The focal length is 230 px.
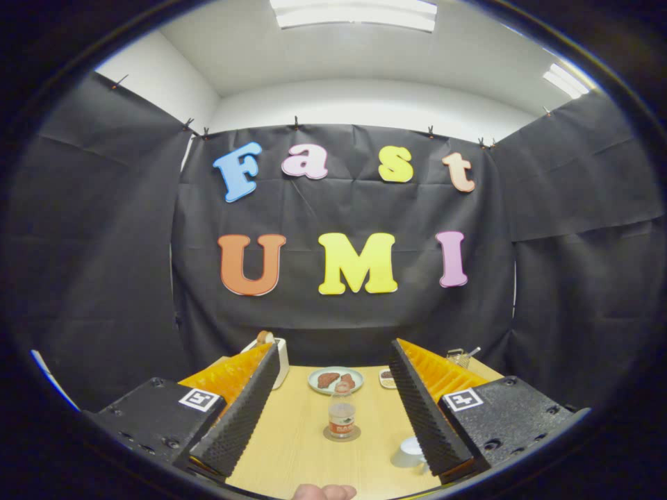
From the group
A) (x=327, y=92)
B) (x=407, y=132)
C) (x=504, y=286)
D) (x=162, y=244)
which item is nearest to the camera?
(x=162, y=244)

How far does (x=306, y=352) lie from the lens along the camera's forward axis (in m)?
0.899

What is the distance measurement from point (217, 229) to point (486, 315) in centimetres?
146.4

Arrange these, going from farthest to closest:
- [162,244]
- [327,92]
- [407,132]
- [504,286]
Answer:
[327,92]
[407,132]
[504,286]
[162,244]

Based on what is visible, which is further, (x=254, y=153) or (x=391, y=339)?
(x=254, y=153)

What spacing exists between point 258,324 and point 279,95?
81.49 inches

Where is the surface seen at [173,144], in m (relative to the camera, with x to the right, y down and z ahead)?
(-0.892, -0.694, 0.898)

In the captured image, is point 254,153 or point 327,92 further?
point 327,92

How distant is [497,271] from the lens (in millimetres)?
995

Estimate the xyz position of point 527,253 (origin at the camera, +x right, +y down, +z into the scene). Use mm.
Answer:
(1057, 9, 902)

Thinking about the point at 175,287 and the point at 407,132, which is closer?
the point at 175,287

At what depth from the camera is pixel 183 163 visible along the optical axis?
101.6cm

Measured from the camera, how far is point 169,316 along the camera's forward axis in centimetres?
83.4

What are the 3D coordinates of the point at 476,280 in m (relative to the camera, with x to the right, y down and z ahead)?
(0.737, 0.175, 1.000)

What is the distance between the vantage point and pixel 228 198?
104.2 centimetres

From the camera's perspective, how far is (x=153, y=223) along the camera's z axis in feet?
2.685

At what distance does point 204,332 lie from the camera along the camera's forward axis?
0.916 m

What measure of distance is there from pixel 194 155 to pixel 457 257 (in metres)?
1.592

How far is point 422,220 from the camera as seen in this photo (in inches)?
41.58

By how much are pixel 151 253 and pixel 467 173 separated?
1.756m

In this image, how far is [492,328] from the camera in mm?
941

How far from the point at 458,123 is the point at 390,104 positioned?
1.999 feet

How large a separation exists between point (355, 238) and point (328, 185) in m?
0.332
